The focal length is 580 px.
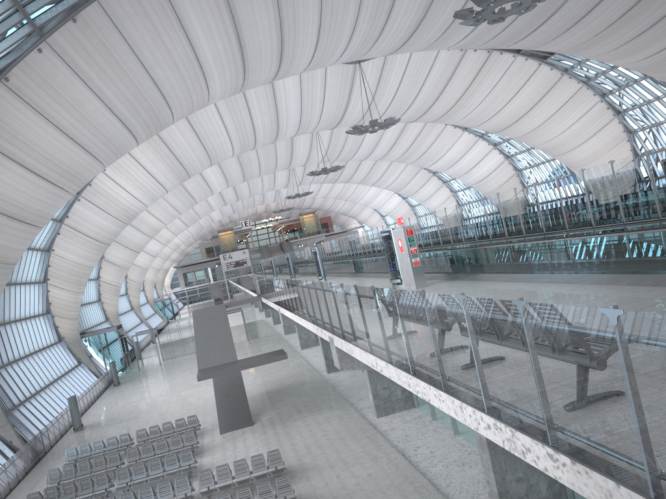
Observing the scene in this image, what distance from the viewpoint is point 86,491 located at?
19142 mm

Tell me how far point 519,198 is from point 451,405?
425 inches

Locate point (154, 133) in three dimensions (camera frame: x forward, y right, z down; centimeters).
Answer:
(2984, -924, -601)

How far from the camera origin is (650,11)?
31.0 metres

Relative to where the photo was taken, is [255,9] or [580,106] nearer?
[255,9]

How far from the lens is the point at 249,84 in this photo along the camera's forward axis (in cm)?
3058

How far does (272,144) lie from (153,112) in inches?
1329

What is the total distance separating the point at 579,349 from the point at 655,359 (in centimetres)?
62

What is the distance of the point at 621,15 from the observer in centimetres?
3142

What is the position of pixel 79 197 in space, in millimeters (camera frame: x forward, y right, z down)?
(39352, -17284, -3528)

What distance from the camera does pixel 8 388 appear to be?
30.1 metres

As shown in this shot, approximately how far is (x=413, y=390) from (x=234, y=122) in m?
38.0

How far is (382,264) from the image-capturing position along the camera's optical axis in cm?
2389

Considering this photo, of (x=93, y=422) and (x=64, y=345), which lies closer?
(x=93, y=422)

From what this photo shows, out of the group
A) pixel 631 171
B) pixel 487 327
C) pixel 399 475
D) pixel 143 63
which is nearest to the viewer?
pixel 487 327

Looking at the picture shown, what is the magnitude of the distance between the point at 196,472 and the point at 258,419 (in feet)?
17.4

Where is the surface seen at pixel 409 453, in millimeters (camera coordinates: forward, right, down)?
(17936, 2377, 6341)

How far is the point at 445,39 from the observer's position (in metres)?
33.0

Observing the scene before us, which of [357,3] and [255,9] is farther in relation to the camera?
[357,3]

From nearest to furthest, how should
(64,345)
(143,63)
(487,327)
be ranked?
1. (487,327)
2. (143,63)
3. (64,345)

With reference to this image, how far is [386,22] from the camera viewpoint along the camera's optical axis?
94.2ft

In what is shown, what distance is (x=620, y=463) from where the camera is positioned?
10.8ft

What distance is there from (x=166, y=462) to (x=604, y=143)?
1809 inches
